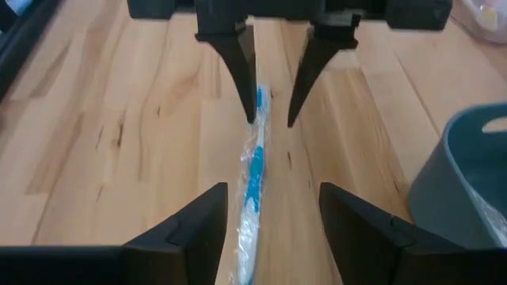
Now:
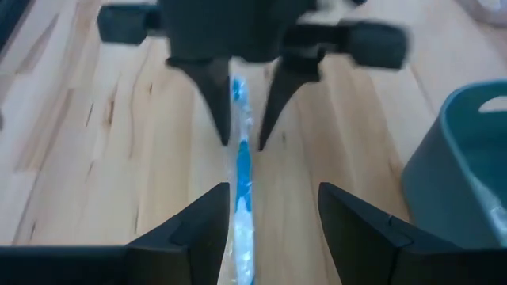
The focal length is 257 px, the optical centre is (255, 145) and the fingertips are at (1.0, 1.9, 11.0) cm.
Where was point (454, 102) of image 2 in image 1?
[457, 122]
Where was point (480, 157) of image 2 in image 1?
[482, 176]
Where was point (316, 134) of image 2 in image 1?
[320, 152]
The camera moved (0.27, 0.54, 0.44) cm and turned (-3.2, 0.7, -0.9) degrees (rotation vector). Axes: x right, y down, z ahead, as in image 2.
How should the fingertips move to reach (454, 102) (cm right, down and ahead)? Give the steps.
Match in image 1: (457, 122)
Lens distortion: small
Corrected for the turn = (457, 122) rotated by (3.2, -0.7, 0.9) degrees = (454, 111)
Disparity in y = 111 − 102 = 9 px, too small to triangulate
Estimated depth ≈ 14.9 cm
Right of the camera ≈ 11.7 cm
Down from the camera ≈ -2.5 cm
From the fingertips = (right, down, depth) − fingertips = (11.7, -2.5, 14.9) − (1.0, 1.9, 11.0) = (10.7, -4.4, 3.9) cm
Would closing now pinch that exact spot? no
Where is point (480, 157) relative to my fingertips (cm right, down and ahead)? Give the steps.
Match in image 1: (482, 176)
Lens distortion: small
Corrected for the turn = (482, 176) rotated by (3.2, -0.7, 0.9) degrees = (475, 165)
Disparity in y = 165 − 157 = 8 px, too small to triangulate
Estimated depth ≈ 20.1 cm
Right of the camera ≈ 17.9 cm
Down from the camera ≈ 1.0 cm
From the fingertips = (right, down, depth) − fingertips = (17.9, 1.0, 20.1) − (1.0, 1.9, 11.0) = (16.9, -0.9, 9.1) cm
Would closing now pinch that exact spot? no
